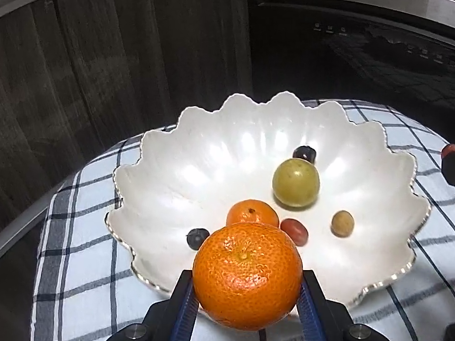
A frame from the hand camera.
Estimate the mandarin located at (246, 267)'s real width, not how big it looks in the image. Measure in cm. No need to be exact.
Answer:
4
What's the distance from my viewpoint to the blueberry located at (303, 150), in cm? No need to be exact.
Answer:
32
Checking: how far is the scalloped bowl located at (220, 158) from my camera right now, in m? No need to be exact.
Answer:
0.34
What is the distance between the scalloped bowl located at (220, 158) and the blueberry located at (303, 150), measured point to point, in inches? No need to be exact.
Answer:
4
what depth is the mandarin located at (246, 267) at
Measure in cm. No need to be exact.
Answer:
10
